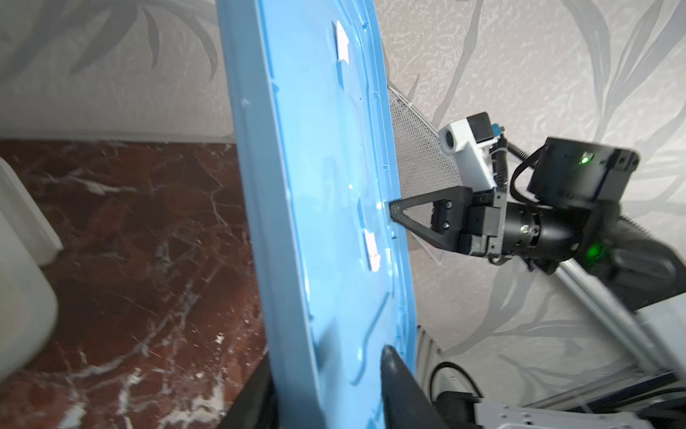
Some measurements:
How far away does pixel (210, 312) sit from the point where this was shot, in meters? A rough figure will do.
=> 0.39
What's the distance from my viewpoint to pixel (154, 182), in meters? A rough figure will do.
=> 0.47
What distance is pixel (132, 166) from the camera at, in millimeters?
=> 456
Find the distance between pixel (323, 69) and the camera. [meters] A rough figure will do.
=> 0.14
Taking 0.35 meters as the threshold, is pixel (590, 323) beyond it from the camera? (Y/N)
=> Y.
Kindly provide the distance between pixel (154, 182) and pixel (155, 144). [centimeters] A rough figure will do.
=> 11
